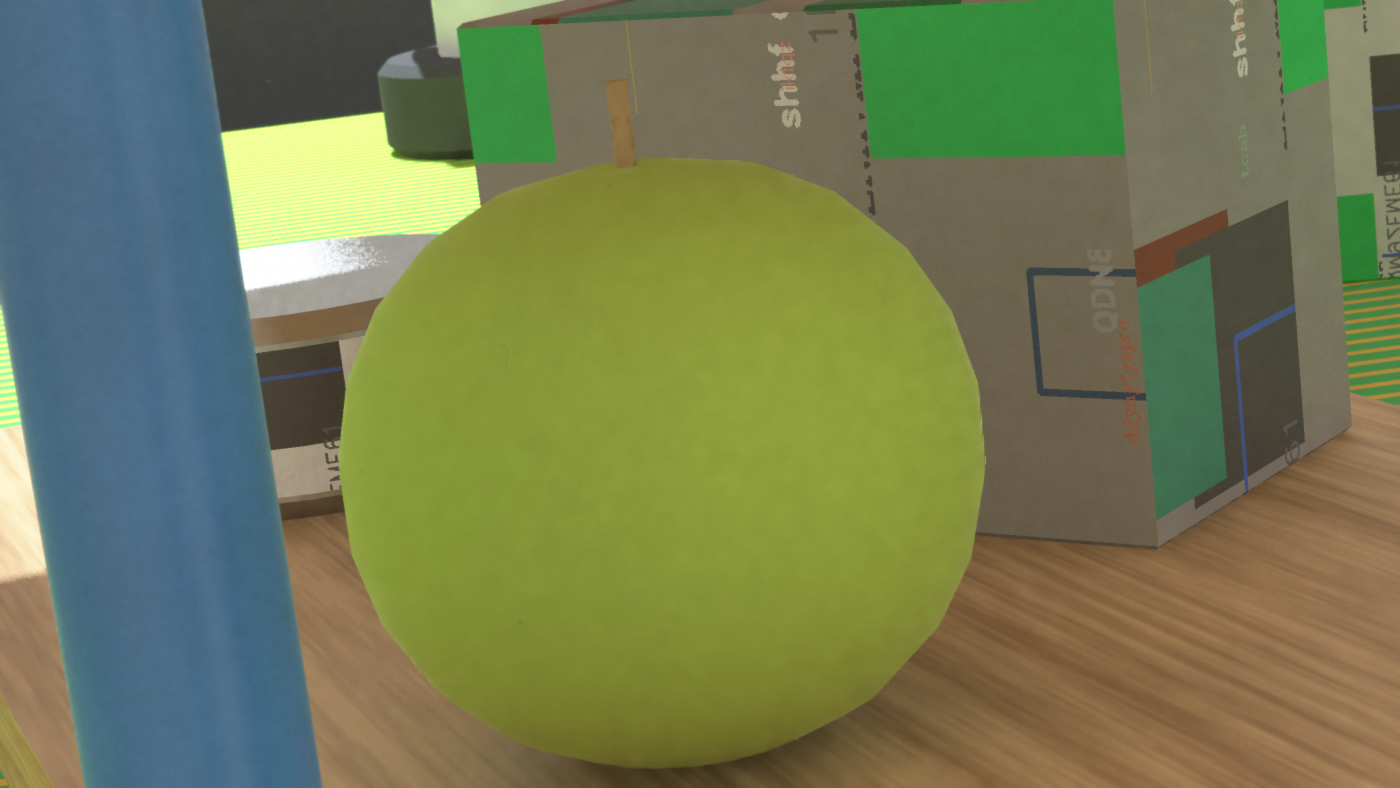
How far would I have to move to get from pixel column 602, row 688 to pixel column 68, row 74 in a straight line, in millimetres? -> 112 mm
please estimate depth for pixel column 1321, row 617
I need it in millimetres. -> 368 mm
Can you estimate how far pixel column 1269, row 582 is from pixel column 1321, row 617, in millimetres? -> 17 mm
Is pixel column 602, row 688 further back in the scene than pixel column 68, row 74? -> yes
